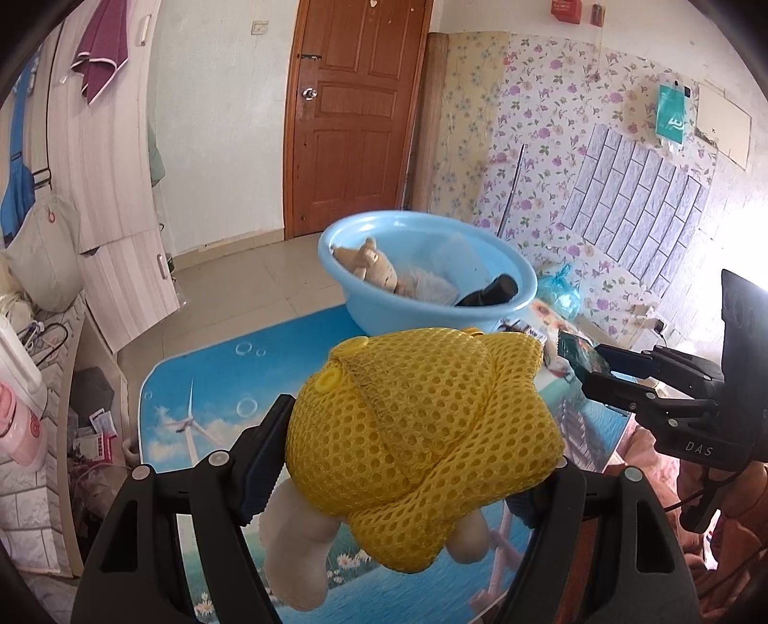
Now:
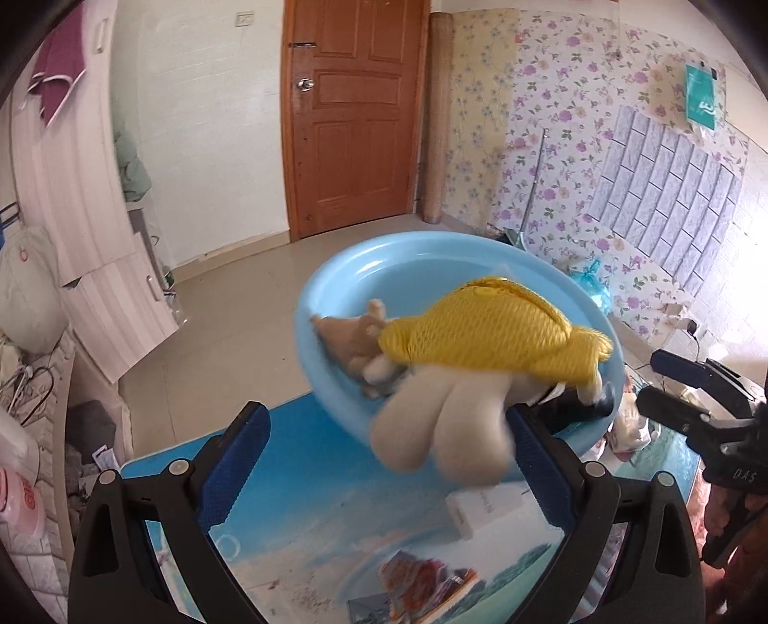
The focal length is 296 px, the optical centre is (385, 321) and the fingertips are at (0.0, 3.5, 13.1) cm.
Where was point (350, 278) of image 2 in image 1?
[352, 234]
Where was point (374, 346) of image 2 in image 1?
[370, 261]
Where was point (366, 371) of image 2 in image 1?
[365, 275]
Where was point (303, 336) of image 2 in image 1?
[326, 254]
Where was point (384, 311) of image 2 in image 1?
[375, 243]
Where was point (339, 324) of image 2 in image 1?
[347, 251]
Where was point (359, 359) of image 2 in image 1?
[360, 269]
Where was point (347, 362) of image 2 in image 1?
[353, 271]
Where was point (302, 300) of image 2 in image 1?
[323, 239]
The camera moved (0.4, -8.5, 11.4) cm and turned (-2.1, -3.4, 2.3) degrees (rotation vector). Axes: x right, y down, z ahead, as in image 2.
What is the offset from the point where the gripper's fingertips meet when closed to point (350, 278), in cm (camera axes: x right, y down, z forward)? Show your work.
In image 1: (352, 234)
Lens distortion: too large to triangulate
Estimated depth ≈ 24.8 cm
Right of the camera = (x - centre x) × depth / focal length = (350 - 385) × 24.8 / 296 = -2.9 cm
Down from the camera = (y - centre y) × depth / focal length = (278 - 321) × 24.8 / 296 = -3.6 cm
Offset = (right, down, depth) - fingertips = (-2.9, -3.6, 24.8) - (0.0, 3.5, 13.1) = (-2.9, -7.1, 11.7) cm
Between the fingers? no
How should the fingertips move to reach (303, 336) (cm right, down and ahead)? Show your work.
In image 1: (326, 254)
Lens distortion: small
With the camera's turn undone = (326, 254) rotated by (2.1, 3.4, -2.3) degrees = (341, 245)
Disparity in y = 245 - 336 = -91 px
Pixels from centre = 245 - 321 = -76 px
Depth = (focal length × move down - pixels from centre × move ahead) / disparity = (296 × (-8.5) - (-76) × 11.4) / (-91) = (-2516 - (-866.4)) / (-91) = -1649.6 / (-91) = 18.1 cm
Right of the camera ≈ -5.2 cm
Down from the camera ≈ 0.9 cm
Offset = (right, down, depth) - fingertips = (-5.2, 0.9, 18.1) - (0.0, 3.5, 13.1) = (-5.2, -2.6, 5.0) cm
Between the fingers? no
